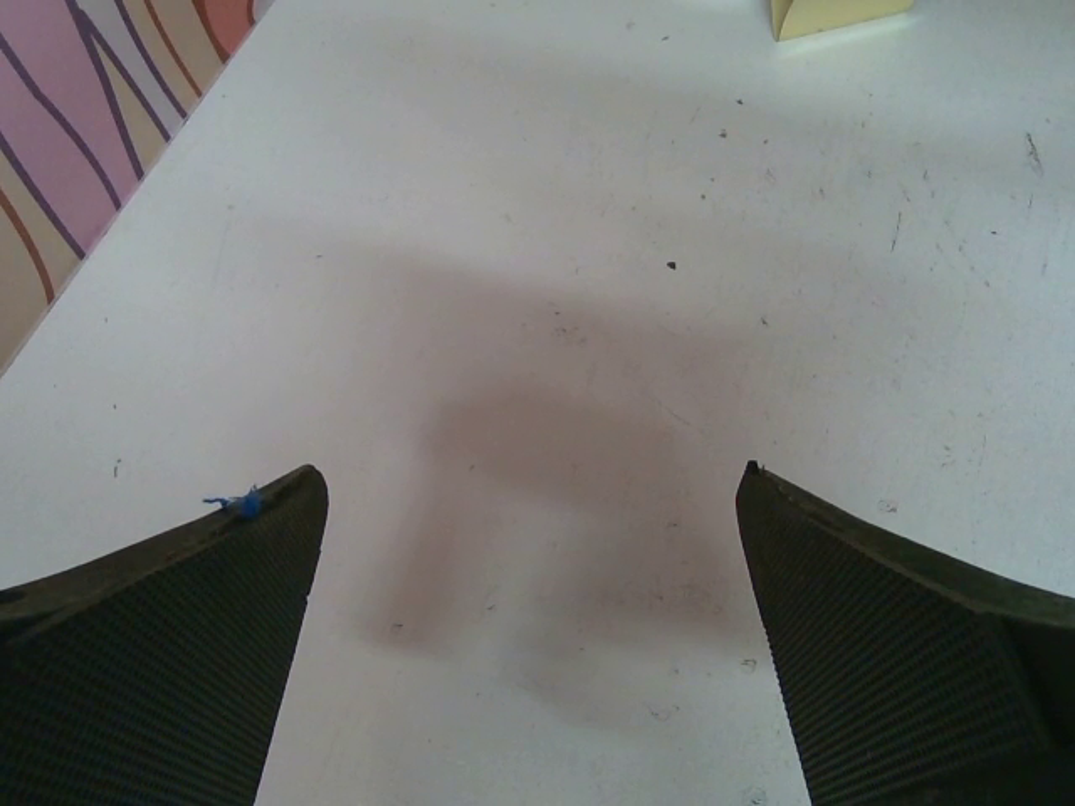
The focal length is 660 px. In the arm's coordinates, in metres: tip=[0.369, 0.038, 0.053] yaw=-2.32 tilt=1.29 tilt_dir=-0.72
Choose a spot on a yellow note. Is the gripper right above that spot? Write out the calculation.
Yellow note: at (790, 24)
Spot straight below the gripper: (546, 526)
Error right in the image ≈ 0.093 m
Error up in the image ≈ 0.182 m
Image right, in the arm's axes = (cos(yaw), sin(yaw)) = (cos(-2.32), sin(-2.32)) = (-0.681, -0.732)
Image up, in the arm's axes = (-sin(yaw), cos(yaw)) = (0.732, -0.681)
Move = error right · image right + error up · image up = 0.093 · (-0.681, -0.732) + 0.182 · (0.732, -0.681) = (0.070, -0.192) m
Target = tip + move = (0.369, 0.038) + (0.070, -0.192) = (0.439, -0.154) m
Length of the move = √(0.070² + (-0.192)²) = 0.204 m
Lined up (within 0.02 m)? 0.204 ≥ 0.02, so no
